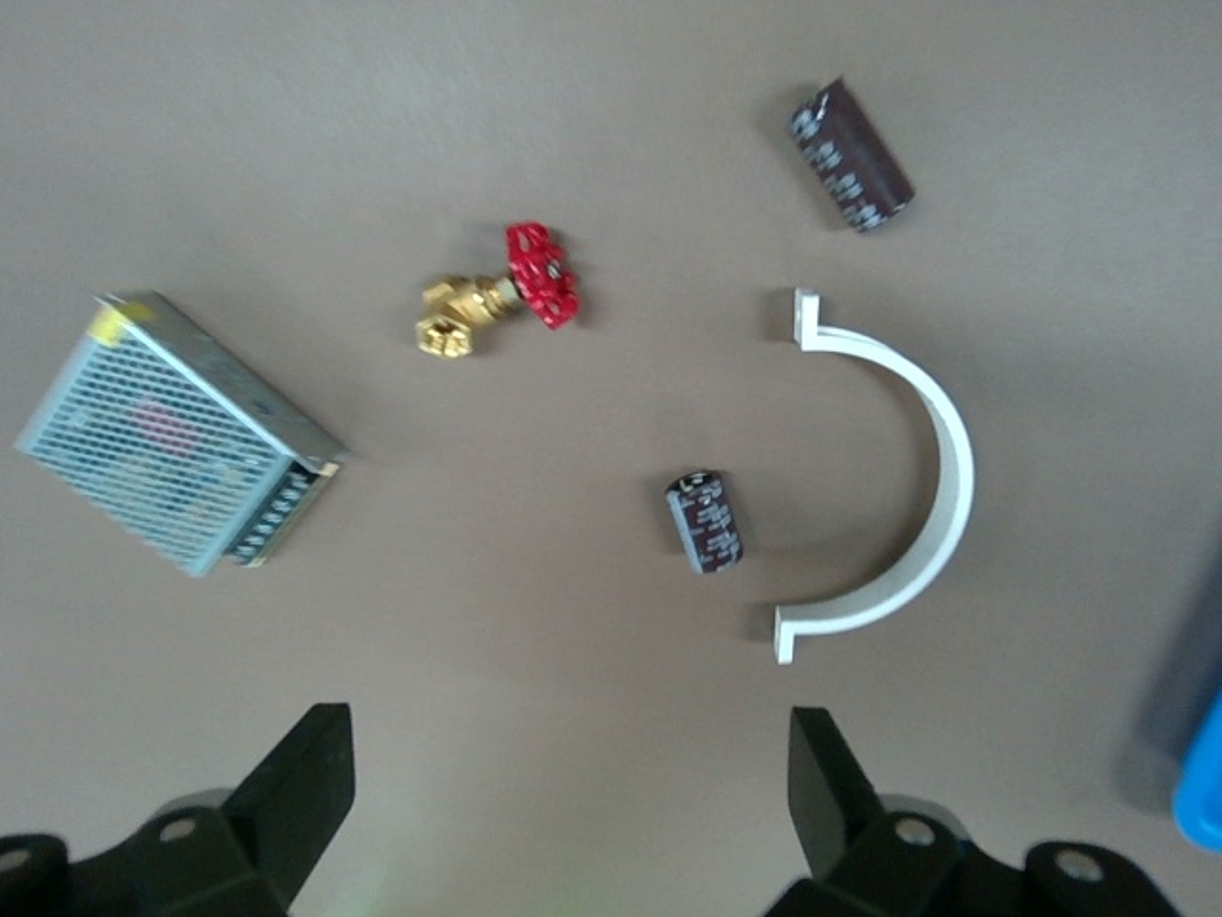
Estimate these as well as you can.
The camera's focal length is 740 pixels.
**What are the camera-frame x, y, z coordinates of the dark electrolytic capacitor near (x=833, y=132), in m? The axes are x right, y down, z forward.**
(0.093, -0.144, 0.318)

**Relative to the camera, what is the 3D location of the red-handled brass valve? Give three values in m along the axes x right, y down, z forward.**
(-0.073, -0.076, 0.348)

